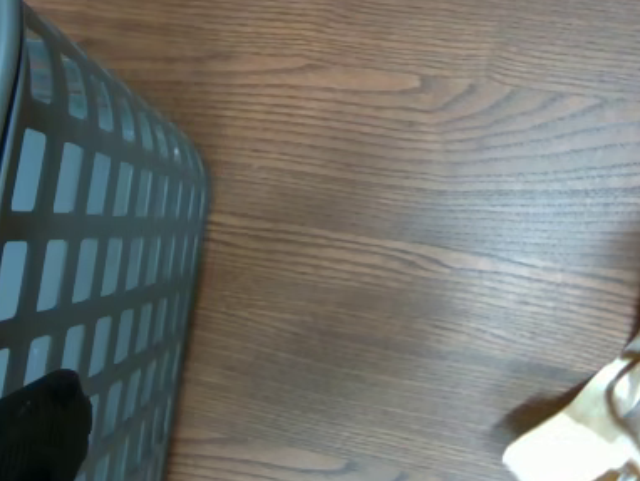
[request] Does aligning the hand with the grey basket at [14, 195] involve moving right? Reply YES or NO.
[reply] NO
[request] I need the offset from my fingertips to the packet at [595, 461] along my own left/right, up/down and forward/back axes. Use millimeters.
[reply] right by 161 mm, down by 238 mm, forward by 182 mm
[request] Need depth of the grey basket from the camera. Use millimeters.
[reply] around 169 mm
